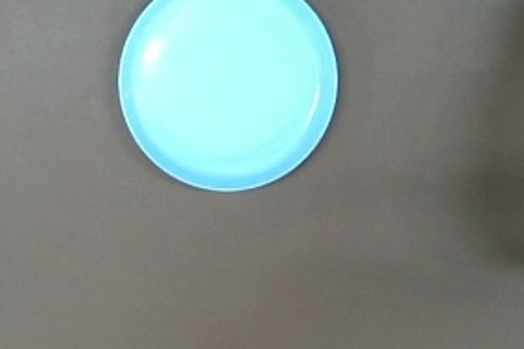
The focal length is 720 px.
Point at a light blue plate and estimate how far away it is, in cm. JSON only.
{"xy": [229, 69], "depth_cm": 61.4}
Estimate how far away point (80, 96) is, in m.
0.63
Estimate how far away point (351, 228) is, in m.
0.64
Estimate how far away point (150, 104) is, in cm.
62.1
